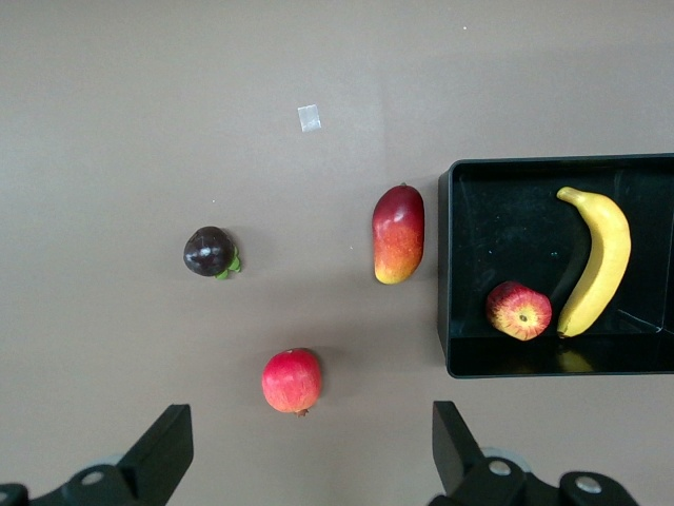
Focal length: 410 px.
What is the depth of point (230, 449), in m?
0.595
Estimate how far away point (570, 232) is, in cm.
52.7
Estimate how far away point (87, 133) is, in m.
0.522
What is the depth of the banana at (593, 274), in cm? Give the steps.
Real size ≈ 15.8 cm
Opposite edges: (593, 193), (593, 320)
Apparent size = 320 − 193 = 127 px
Depth = focal length × real size / apparent size = 410 × 15.8 / 127 = 51.0 cm
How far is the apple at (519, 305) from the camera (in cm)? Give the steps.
Real size ≈ 5.9 cm
Opposite edges: (507, 333), (528, 288)
Apparent size = √((528 − 507)² + (333 − 288)²) = 50 px
Depth = focal length × real size / apparent size = 410 × 5.9 / 50 = 48.4 cm
